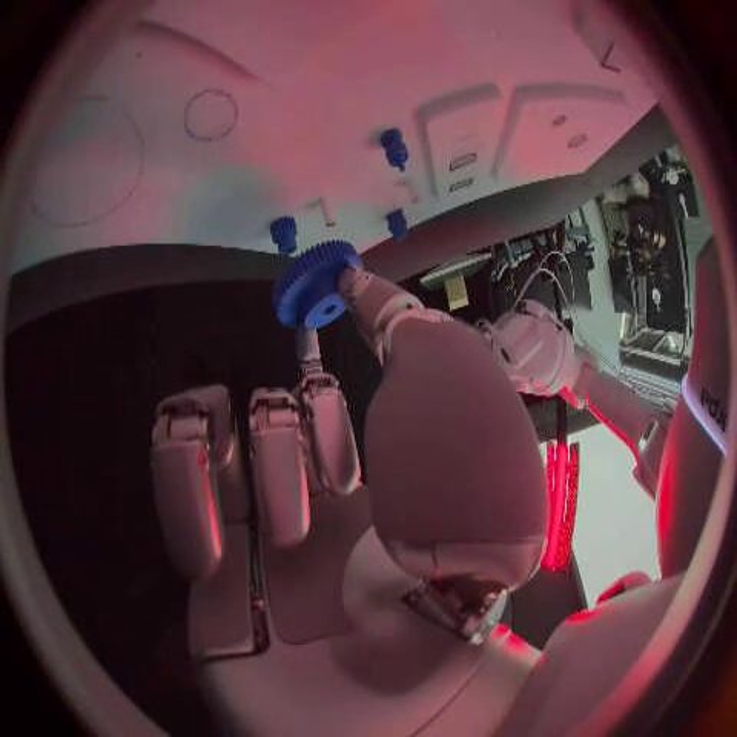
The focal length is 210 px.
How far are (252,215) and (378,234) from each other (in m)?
0.168

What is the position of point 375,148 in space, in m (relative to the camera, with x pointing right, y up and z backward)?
(0.009, 0.116, -0.108)

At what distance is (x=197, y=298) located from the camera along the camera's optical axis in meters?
0.178

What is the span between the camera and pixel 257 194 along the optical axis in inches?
4.27

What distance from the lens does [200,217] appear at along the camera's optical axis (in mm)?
98

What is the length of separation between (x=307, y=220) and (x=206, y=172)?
10.0 centimetres

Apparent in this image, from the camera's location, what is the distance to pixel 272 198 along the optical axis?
12.0 centimetres

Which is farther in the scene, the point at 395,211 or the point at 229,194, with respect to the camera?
the point at 395,211

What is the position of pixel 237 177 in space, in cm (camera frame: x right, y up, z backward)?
(-7.1, 8.7, -8.8)

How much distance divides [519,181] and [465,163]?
0.340ft

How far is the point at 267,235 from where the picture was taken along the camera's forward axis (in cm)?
15.8

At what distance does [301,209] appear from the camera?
0.481 ft

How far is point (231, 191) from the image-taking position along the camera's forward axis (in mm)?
95

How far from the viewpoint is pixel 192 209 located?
0.089m

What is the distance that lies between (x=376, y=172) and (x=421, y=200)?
0.082m
